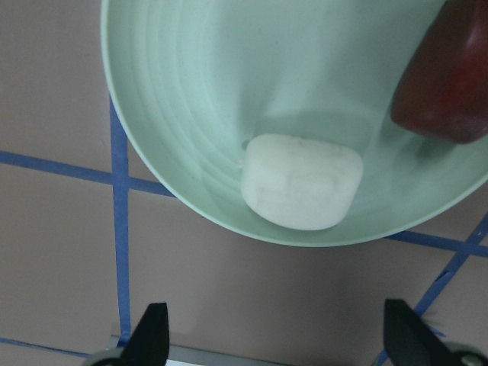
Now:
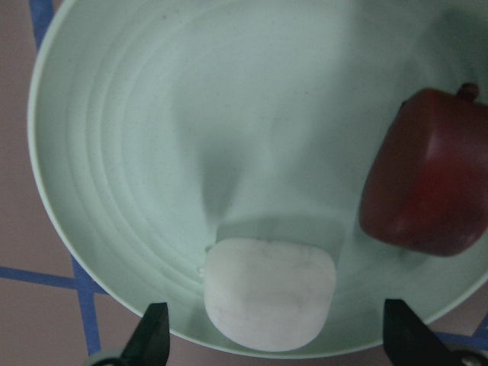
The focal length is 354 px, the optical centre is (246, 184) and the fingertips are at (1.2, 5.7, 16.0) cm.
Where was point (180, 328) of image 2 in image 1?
[216, 215]
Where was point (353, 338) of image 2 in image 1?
[367, 229]
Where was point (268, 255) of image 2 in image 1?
[305, 145]
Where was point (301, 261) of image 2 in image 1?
[334, 152]
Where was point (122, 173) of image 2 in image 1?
[174, 62]
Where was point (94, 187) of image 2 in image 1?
[148, 73]
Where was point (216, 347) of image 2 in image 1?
[247, 233]
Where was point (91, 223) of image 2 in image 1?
[143, 109]
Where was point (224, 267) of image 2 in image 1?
[266, 152]
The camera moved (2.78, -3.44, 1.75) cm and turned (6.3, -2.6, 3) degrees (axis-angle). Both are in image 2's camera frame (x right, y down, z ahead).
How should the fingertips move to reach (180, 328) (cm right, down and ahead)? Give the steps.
In image 1: (216, 215)
Lens distortion: small
Corrected for the turn = (216, 215) rotated by (-6.3, 2.6, -3) degrees = (234, 256)
Parallax in y = 256 - 328 = -72 px
Pixels from centre = 256 - 184 = 72 px
Depth = (focal length * move down - pixels from centre * move ahead) / parallax = (354 * (-3.44) - 72 * 1.75) / (-72) = (-1217.76 - 126) / (-72) = -1343.76 / (-72) = 18.7 cm
Right of the camera = (x - centre x) * depth / focal length = (180 - 246) * 18.7 / 354 = -3.5 cm
Down from the camera = (y - centre y) * depth / focal length = (328 - 184) * 18.7 / 354 = 7.6 cm
Offset = (right, down, depth) - fingertips = (-3.5, 7.6, 18.7) - (1.2, 5.7, 16.0) = (-4.7, 1.9, 2.7) cm
If I closed now, would that point be between the fingertips? no
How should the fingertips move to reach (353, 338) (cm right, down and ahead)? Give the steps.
In image 1: (367, 229)
Lens distortion: small
Corrected for the turn = (367, 229) rotated by (-6.3, 2.6, -3) degrees = (391, 263)
Parallax in y = 263 - 338 = -75 px
Pixels from centre = 263 - 184 = 79 px
Depth = (focal length * move down - pixels from centre * move ahead) / parallax = (354 * (-3.44) - 79 * 1.75) / (-75) = (-1217.76 - 138.25) / (-75) = -1356.01 / (-75) = 18.1 cm
Right of the camera = (x - centre x) * depth / focal length = (353 - 246) * 18.1 / 354 = 5.5 cm
Down from the camera = (y - centre y) * depth / focal length = (338 - 184) * 18.1 / 354 = 7.9 cm
Offset = (right, down, depth) - fingertips = (5.5, 7.9, 18.1) - (1.2, 5.7, 16.0) = (4.3, 2.2, 2.1) cm
If I closed now, would that point be between the fingertips? no
